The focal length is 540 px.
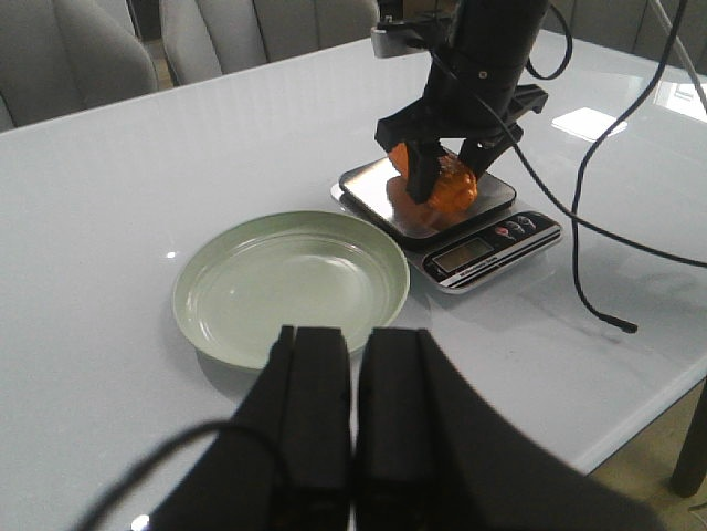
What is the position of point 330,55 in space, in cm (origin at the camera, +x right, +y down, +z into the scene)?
(-4.2, -32.7, 96.2)

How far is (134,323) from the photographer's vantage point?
0.46 meters

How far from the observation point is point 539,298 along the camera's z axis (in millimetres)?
467

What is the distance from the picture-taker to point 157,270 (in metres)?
0.52

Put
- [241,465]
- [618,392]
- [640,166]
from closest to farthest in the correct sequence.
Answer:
[241,465]
[618,392]
[640,166]

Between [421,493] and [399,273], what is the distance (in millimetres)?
383

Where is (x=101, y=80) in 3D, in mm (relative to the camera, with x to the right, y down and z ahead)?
(-466, -295, 1005)

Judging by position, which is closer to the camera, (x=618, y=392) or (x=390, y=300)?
(x=618, y=392)

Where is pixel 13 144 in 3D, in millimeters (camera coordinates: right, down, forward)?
(-466, -132, 748)

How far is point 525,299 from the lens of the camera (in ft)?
1.53

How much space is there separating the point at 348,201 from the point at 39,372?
0.31 meters

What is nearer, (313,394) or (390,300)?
(313,394)

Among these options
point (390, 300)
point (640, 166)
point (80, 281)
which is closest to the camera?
point (390, 300)

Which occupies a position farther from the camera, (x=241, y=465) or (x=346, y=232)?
(x=346, y=232)

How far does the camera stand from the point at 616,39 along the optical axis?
1.13 m

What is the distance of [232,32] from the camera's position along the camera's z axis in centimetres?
115.6

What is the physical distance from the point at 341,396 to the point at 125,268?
485mm

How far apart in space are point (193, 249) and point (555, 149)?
1.443ft

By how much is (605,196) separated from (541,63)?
39.0 centimetres

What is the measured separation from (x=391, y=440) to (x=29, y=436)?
0.39 m

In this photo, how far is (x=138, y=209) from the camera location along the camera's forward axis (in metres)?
0.60

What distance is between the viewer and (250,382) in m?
0.40

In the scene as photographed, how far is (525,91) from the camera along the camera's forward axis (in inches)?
18.77
